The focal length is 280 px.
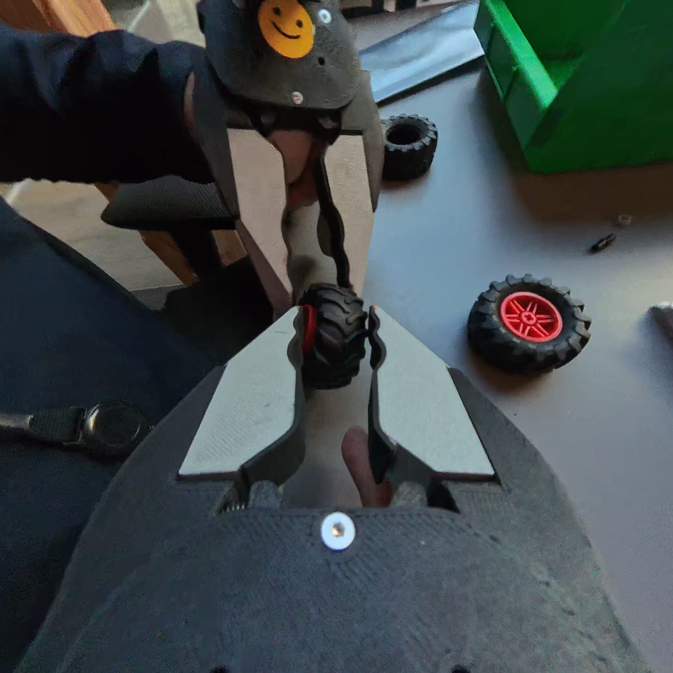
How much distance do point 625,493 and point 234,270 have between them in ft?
1.27

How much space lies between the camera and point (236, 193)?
0.14m

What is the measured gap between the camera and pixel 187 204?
30.0 cm

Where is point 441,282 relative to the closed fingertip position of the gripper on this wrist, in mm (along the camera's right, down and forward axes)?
(73, -23, 42)

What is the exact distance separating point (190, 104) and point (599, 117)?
0.27m

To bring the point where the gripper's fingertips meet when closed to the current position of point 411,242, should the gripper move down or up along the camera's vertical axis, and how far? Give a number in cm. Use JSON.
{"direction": "up", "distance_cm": 5.7}

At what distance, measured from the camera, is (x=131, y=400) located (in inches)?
6.73

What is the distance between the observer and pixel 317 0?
13.6 cm

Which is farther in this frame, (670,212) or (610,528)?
(670,212)

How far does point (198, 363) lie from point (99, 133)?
19.6cm

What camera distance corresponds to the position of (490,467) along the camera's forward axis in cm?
6.5

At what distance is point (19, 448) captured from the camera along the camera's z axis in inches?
4.96

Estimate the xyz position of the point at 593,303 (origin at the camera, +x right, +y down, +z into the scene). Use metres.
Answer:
(0.161, -0.021, 0.176)

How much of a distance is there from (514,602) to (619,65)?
0.26 meters

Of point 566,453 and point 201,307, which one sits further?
point 201,307

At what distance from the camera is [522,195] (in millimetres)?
222

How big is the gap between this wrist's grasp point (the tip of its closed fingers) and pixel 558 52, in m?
0.40

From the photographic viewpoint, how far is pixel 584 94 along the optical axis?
17.5 centimetres

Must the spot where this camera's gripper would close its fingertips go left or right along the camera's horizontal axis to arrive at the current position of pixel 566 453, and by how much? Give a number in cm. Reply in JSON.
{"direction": "right", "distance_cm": 11.7}

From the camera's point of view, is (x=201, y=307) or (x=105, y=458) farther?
(x=201, y=307)

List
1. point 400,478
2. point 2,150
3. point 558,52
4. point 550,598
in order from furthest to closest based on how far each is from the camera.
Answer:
point 558,52
point 2,150
point 400,478
point 550,598

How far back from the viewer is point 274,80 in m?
0.13

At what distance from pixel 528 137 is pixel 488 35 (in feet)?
0.45

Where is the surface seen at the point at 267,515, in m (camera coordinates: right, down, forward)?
(-0.013, 0.033, 0.052)

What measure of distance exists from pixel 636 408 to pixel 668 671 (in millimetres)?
103

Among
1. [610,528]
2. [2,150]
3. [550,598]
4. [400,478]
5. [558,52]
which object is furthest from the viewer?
[558,52]

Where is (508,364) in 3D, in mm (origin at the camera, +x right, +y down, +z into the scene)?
(92, 15, 151)
